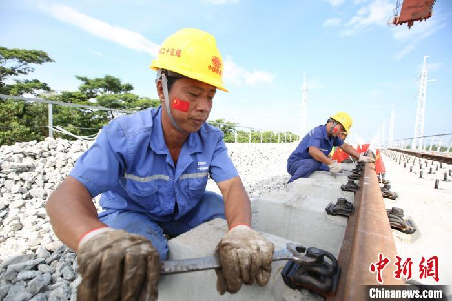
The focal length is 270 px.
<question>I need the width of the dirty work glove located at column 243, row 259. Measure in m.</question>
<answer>0.119 m.</answer>
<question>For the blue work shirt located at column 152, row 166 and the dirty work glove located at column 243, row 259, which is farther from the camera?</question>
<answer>The blue work shirt.</answer>
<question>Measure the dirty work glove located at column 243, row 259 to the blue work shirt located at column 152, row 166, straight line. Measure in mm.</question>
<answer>446 mm.</answer>
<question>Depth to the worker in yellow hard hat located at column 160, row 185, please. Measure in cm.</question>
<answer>86.2 cm.</answer>
